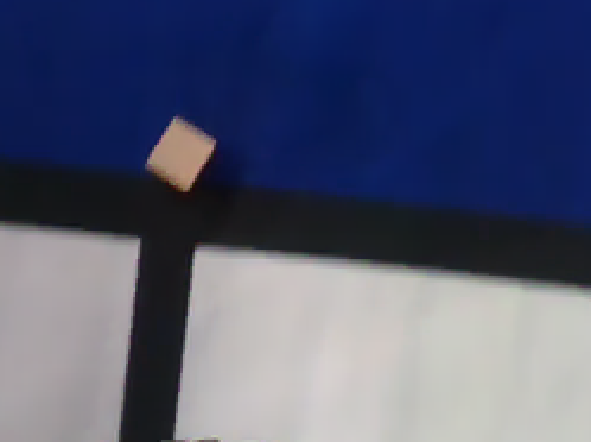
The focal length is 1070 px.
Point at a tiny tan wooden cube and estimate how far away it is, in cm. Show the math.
Position in the image: (186, 148)
Edge pixels: (166, 179), (197, 129)
Apparent size = sqrt((197 - 166)^2 + (179 - 129)^2) = 59 px
Physical size ≈ 2.2 cm
Distance = focal length * physical size / apparent size = 1070 * 2.2 / 59 = 39.9 cm
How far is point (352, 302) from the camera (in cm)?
41.2
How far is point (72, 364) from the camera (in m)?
0.410
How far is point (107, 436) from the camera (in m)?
0.409
